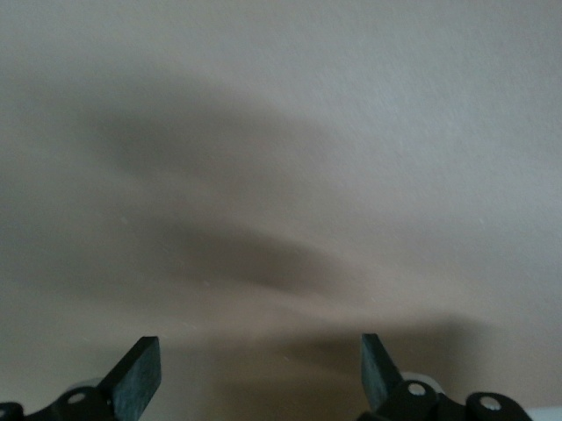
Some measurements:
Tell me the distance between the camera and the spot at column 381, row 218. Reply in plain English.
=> 20.1 cm from the camera.
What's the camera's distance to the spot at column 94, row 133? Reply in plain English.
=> The spot at column 94, row 133 sits about 18.9 cm away.
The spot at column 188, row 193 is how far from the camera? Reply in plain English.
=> Close to 19.8 cm.
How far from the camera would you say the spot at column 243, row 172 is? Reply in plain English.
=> Around 19.4 cm.
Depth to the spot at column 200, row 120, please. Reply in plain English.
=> Somewhere near 18.6 cm.
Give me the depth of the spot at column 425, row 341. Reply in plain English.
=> Roughly 22.7 cm.
